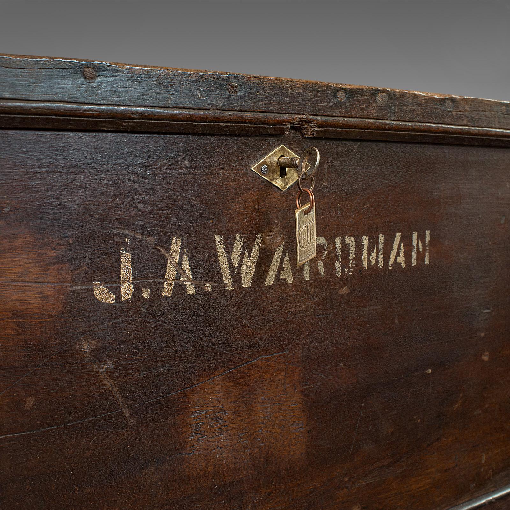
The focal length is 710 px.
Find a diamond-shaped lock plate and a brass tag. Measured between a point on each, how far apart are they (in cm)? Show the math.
Diamond-shaped lock plate: at (276, 169), depth ~ 60.6 cm
Brass tag: at (305, 234), depth ~ 58.9 cm
Gap across the image ~ 6.0 cm
Depth gap = 60.6 - 58.9 = 1.7 cm
Distance = sqrt(gap across the image**2 + depth gap**2) = sqrt(6.0**2 + 1.7**2) = 6.2 cm
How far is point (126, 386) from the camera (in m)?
0.57
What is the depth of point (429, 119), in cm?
65.1
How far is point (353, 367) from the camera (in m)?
0.66
